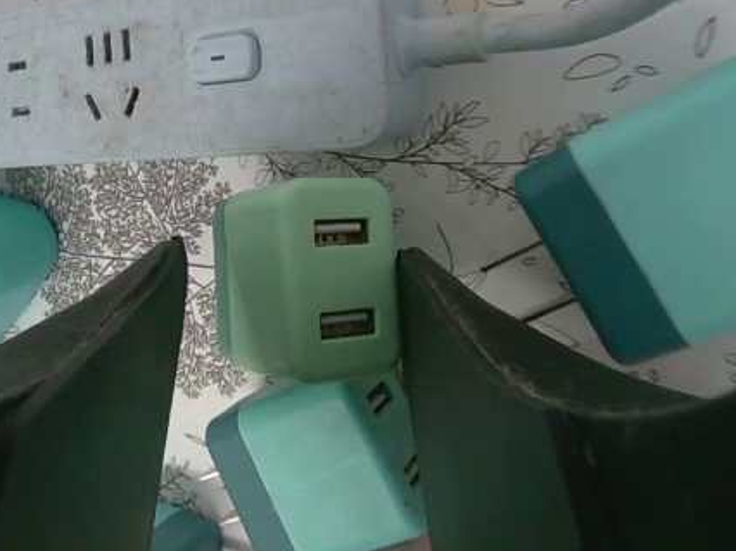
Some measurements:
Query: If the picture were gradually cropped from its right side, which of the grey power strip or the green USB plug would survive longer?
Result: the grey power strip
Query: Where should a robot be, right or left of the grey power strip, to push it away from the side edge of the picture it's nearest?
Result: left
